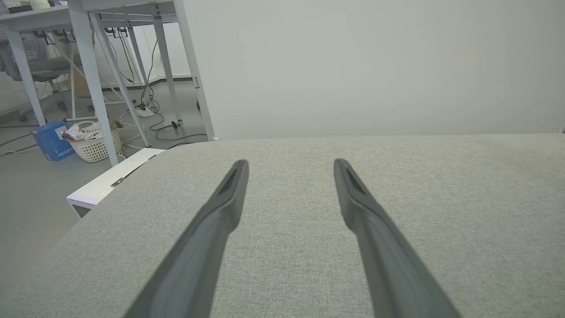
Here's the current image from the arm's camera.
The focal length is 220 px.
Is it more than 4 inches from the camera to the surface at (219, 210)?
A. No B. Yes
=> A
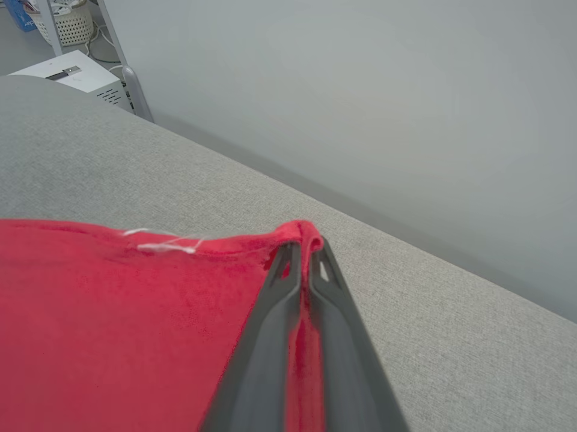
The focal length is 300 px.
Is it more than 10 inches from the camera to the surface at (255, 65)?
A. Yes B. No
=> A
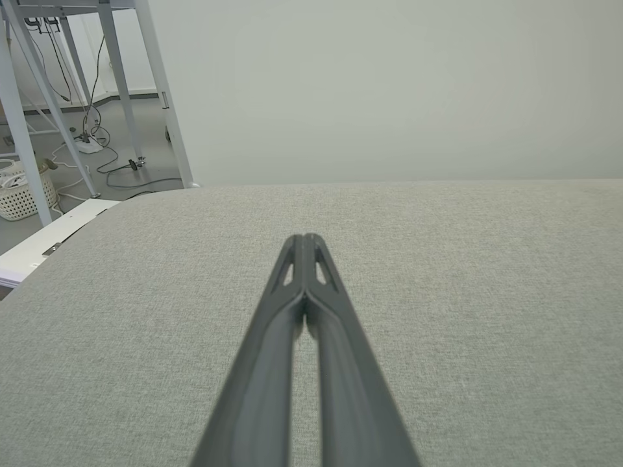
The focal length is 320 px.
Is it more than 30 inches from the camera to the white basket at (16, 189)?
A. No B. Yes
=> B
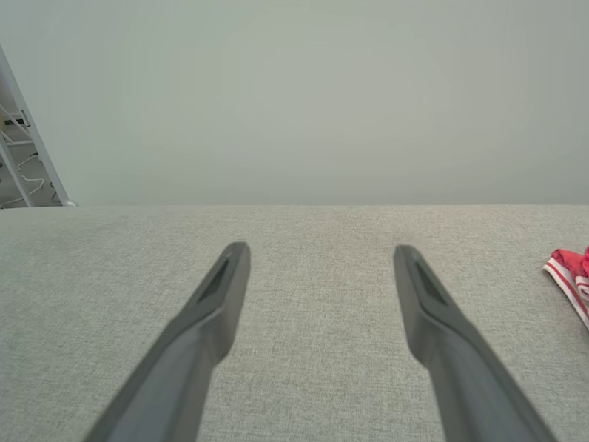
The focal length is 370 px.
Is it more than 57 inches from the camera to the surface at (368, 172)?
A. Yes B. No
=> B
